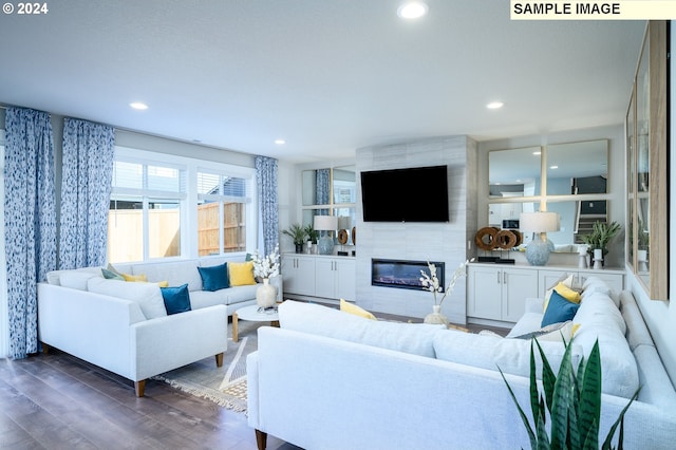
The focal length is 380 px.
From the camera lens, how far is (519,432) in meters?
1.45

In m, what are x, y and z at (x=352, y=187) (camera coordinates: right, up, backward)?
(0.26, 0.69, -6.92)

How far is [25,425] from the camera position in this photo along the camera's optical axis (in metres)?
2.55

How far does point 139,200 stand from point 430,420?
4.86m

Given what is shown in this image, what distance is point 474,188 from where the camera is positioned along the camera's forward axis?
5.44 meters

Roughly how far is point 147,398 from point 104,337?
2.29ft

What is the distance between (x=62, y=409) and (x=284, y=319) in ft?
6.36

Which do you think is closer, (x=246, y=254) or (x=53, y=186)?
(x=53, y=186)

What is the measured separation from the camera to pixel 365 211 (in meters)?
5.98

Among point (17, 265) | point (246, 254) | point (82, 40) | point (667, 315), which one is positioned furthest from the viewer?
point (246, 254)

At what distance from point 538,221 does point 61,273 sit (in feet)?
17.6

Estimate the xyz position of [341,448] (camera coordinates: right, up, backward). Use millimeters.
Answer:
(19, -1121, -1890)

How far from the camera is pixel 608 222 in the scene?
473 centimetres

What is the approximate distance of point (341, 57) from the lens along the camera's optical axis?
2697 millimetres

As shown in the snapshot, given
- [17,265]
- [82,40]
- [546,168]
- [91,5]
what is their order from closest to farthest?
[91,5], [82,40], [17,265], [546,168]

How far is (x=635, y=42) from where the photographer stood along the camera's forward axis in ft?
8.08

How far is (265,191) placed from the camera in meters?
6.74

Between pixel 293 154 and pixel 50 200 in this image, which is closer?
pixel 50 200

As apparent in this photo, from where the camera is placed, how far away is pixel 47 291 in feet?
12.5

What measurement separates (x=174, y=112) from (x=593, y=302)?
412cm

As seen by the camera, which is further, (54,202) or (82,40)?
(54,202)

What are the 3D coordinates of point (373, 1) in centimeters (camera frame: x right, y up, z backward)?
(19, 120, -202)

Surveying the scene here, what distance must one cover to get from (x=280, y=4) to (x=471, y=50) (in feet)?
4.37
